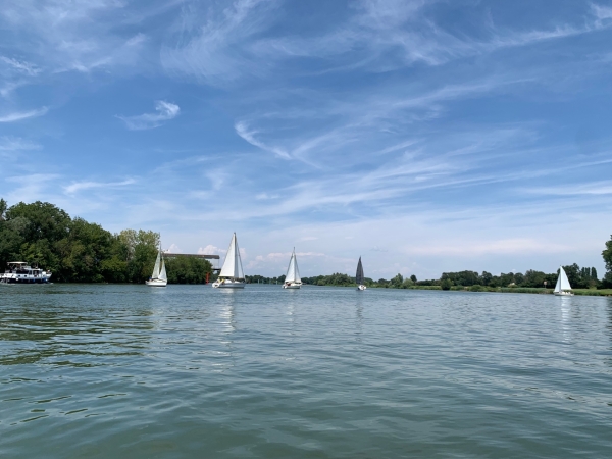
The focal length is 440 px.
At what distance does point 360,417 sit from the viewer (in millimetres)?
9664

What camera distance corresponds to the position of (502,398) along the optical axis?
11719 mm

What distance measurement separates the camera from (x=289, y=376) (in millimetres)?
13570

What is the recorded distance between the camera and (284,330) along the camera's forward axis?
26000 millimetres

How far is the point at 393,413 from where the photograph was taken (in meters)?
10.0

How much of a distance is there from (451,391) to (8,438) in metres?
10.3

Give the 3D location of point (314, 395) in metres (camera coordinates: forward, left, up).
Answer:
(11.48, -0.22, -4.28)

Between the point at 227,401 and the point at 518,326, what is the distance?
2805 cm

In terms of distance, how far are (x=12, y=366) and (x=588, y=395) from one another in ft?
55.7

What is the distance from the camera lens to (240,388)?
12.0 meters

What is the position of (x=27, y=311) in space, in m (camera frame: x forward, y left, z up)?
(32.53, 20.41, -6.01)

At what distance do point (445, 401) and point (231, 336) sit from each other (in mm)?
13720

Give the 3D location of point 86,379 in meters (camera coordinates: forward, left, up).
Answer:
(12.37, 6.11, -4.19)

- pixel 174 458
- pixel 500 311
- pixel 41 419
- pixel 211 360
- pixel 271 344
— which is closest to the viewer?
pixel 174 458

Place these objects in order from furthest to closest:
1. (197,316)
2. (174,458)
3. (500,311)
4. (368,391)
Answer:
1. (500,311)
2. (197,316)
3. (368,391)
4. (174,458)

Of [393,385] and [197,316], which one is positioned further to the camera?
[197,316]

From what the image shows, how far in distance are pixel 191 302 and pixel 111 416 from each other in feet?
152

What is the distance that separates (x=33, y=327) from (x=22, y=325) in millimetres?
1226

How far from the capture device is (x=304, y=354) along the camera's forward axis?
698 inches

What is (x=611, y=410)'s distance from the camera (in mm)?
10914

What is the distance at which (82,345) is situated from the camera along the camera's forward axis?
18.3m

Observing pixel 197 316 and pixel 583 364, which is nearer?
pixel 583 364

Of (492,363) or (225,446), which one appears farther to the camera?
(492,363)
